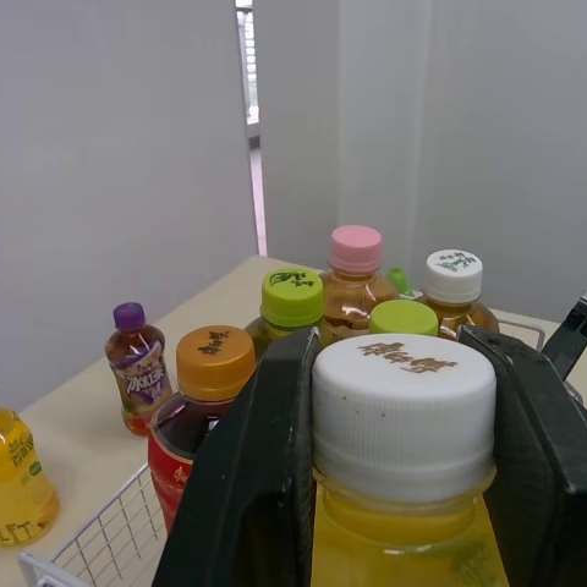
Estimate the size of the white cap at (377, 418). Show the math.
Physical size ≈ 2.8 cm
Opposite edges: (313, 418), (493, 418)
Size in the image = 493 - 313 = 180 px
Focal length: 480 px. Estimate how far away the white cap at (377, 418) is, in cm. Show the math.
Distance = focal length * physical size / size in the image = 480 * 2.8 / 180 = 7.5 cm
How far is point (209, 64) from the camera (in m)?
0.811
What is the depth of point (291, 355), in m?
0.081
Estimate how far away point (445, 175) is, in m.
1.018
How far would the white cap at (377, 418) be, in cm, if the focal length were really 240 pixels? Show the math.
Distance = focal length * physical size / size in the image = 240 * 2.8 / 180 = 3.7 cm
